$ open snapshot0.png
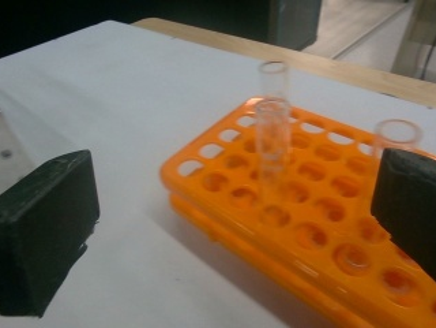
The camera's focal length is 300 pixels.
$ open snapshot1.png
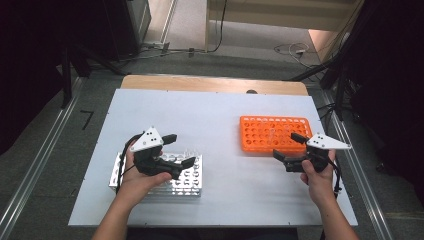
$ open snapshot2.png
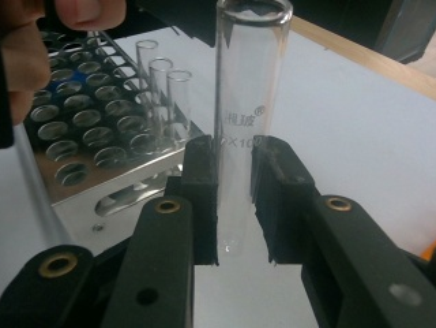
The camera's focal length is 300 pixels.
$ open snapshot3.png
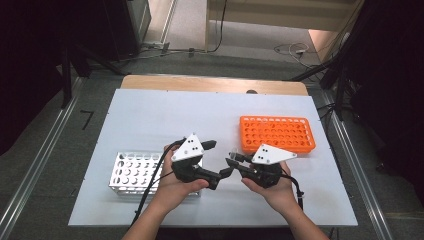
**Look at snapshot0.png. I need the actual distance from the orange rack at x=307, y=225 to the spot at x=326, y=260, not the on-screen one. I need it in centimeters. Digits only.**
2.2

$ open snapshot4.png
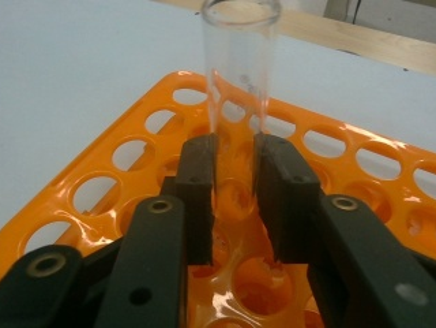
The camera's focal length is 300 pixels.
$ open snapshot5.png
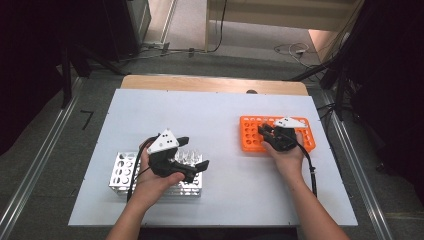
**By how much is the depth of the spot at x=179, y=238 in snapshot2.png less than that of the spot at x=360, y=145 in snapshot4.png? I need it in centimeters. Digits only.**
6.6

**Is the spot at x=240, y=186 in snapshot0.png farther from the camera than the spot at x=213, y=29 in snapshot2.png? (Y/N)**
Y

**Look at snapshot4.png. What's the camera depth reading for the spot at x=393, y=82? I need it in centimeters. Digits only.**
23.7

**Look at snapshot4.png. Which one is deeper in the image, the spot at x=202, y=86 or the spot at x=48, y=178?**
spot at x=48, y=178

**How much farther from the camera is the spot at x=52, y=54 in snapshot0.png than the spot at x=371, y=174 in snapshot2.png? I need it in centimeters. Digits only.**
22.1

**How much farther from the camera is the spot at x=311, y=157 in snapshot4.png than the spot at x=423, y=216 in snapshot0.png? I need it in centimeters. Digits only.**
5.1

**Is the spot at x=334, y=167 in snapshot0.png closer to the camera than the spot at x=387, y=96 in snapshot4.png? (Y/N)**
Y

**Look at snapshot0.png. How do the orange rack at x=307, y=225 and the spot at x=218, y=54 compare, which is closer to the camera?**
orange rack at x=307, y=225

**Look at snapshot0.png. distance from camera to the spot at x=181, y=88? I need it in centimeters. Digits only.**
38.6

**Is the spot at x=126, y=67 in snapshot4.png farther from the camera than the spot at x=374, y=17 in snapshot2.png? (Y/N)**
N

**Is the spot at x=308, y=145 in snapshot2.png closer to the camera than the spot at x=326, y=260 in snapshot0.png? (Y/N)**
N

